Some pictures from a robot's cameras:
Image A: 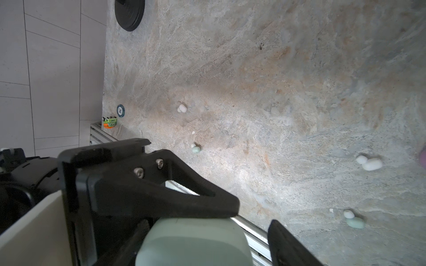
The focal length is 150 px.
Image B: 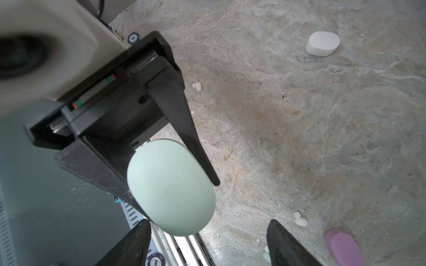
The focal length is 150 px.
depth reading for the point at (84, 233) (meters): 0.37
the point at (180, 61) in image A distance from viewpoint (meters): 0.37
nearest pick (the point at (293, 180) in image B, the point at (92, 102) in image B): point at (92, 102) in image B
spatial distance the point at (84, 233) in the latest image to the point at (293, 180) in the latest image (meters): 0.51
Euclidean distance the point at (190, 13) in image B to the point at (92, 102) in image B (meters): 0.47
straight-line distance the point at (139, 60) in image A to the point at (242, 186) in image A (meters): 0.44
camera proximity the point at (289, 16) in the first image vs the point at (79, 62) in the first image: point at (289, 16) in the first image
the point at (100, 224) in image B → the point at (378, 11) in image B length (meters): 0.80
